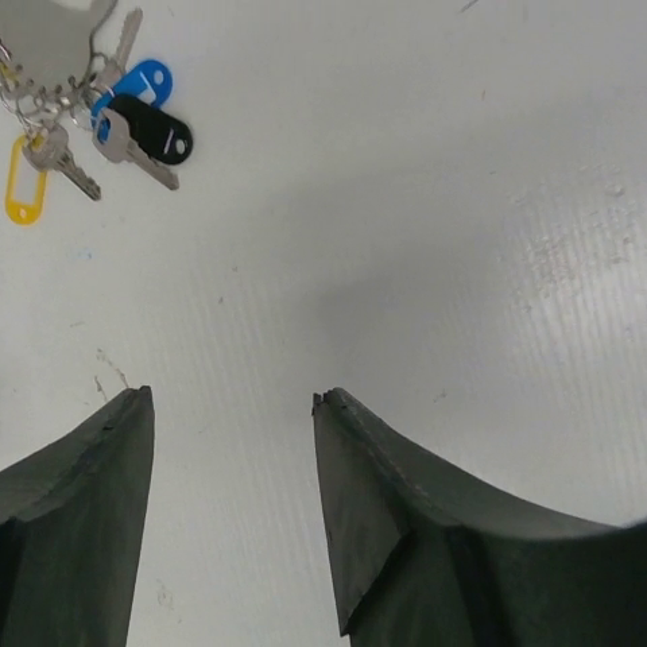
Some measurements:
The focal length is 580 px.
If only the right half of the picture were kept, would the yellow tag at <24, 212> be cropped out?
yes
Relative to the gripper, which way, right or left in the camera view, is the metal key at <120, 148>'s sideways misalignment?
left
